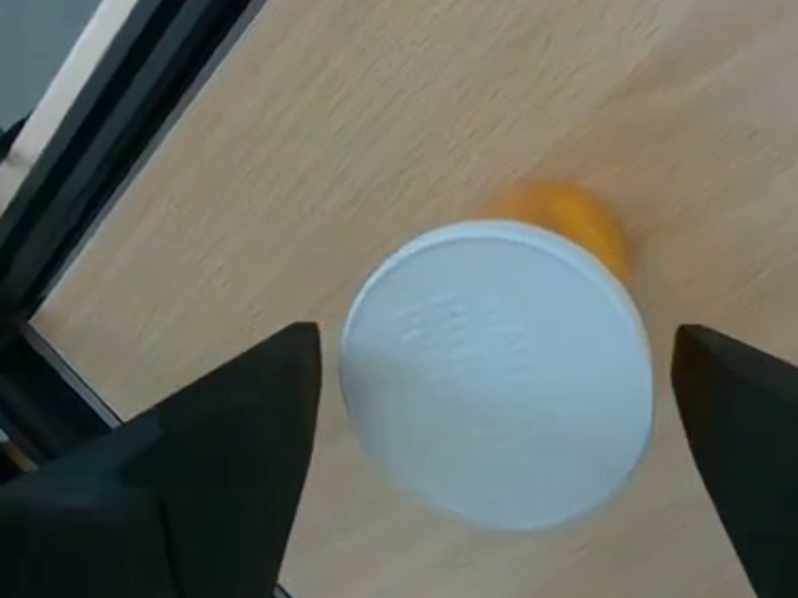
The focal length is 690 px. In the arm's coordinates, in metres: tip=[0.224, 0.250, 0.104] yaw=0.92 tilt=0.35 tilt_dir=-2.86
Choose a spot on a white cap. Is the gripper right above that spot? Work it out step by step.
White cap: pixel (493, 401)
Spot straight below the gripper: (501, 352)
Offset right in the picture ≈ 0.003 m
Offset up in the picture ≈ -0.002 m
Picture right, in the arm's axes = (cos(yaw), sin(yaw)) = (cos(0.92), sin(0.92)) = (0.606, 0.796)
Picture up, in the arm's axes = (-sin(yaw), cos(yaw)) = (-0.796, 0.606)
Move = offset right × picture right + offset up × picture up = 0.003 × (0.606, 0.796) + (-0.002) × (-0.796, 0.606) = (0.003, 0.001) m
Goal = tip + move = (0.224, 0.250) + (0.003, 0.001) = (0.227, 0.251) m
Distance to move = √(0.003² + 0.001²) = 0.003 m
Lined up (within 0.02 m)? 0.003 < 0.02, so yes
